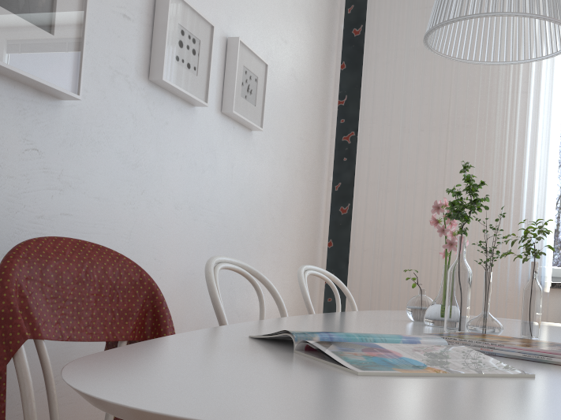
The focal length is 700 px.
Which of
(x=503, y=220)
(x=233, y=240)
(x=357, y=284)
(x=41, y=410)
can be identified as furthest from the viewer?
(x=357, y=284)

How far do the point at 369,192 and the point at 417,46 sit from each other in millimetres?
813

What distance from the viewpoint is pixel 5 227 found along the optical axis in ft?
4.96

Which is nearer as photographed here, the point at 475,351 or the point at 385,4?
the point at 475,351

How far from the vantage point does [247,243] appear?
111 inches

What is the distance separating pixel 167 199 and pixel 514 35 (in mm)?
2257

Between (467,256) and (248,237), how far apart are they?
1.33m

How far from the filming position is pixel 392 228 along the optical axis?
372 centimetres

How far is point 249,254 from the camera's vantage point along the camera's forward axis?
9.35ft

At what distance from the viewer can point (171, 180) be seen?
86.7 inches

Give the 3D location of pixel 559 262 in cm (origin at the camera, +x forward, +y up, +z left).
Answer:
(372, -28, -150)

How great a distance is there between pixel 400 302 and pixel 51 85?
2.48 m

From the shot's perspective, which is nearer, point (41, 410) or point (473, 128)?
point (41, 410)

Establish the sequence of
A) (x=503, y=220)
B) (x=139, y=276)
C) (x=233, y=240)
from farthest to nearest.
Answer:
(x=503, y=220), (x=233, y=240), (x=139, y=276)

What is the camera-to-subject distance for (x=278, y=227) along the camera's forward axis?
3179 mm

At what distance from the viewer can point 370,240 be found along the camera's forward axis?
3736mm

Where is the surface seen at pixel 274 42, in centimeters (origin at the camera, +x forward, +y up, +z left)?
(303, 71, 2)

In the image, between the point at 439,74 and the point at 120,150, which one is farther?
the point at 439,74

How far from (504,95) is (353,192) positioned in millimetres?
937

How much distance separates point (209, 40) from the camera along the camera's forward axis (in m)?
2.32

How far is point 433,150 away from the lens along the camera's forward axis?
3.67m

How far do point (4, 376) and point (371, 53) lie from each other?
2990 millimetres

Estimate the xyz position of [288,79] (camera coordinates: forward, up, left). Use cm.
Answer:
(322, 59, -4)
